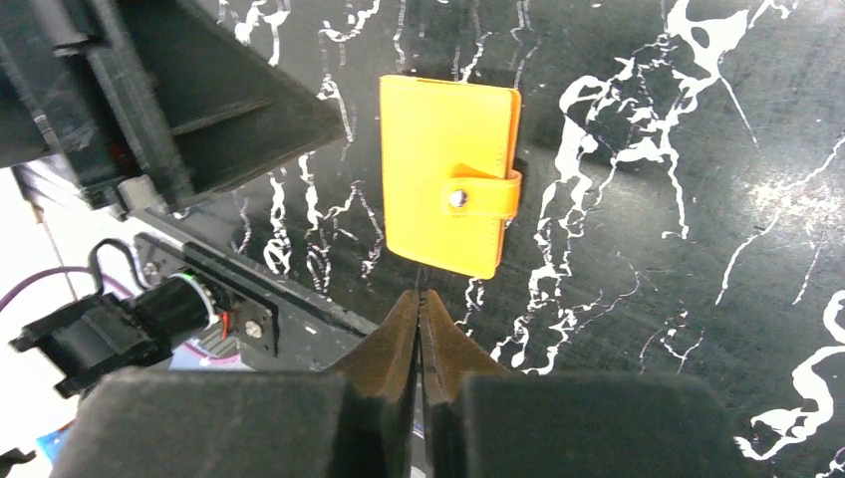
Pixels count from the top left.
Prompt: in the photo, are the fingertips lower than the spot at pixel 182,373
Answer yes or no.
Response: No.

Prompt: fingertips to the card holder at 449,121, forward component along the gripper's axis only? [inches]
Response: Roughly 4.1 in.

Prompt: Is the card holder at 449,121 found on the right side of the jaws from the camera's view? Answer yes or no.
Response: yes

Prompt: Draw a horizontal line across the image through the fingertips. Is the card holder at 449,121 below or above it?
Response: Above.

